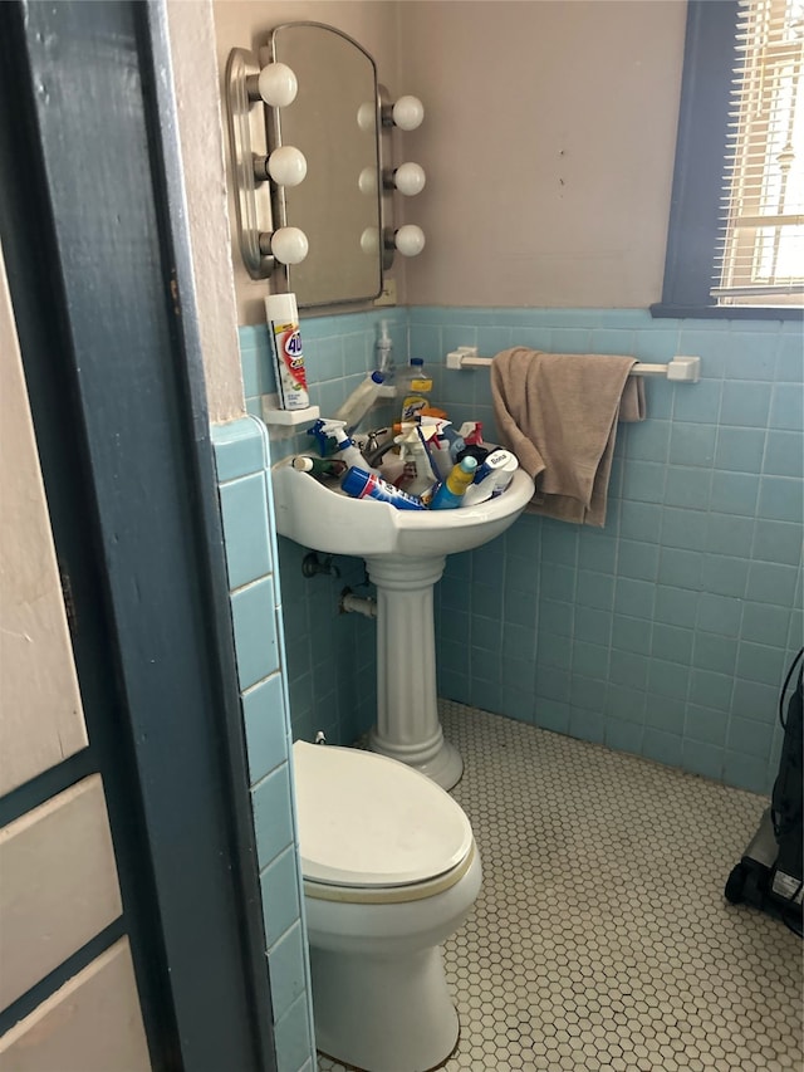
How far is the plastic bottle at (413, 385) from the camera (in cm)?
200.8
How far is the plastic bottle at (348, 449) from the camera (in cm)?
172.0
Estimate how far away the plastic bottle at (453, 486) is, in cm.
169.2
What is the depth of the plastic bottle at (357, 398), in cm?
192.2
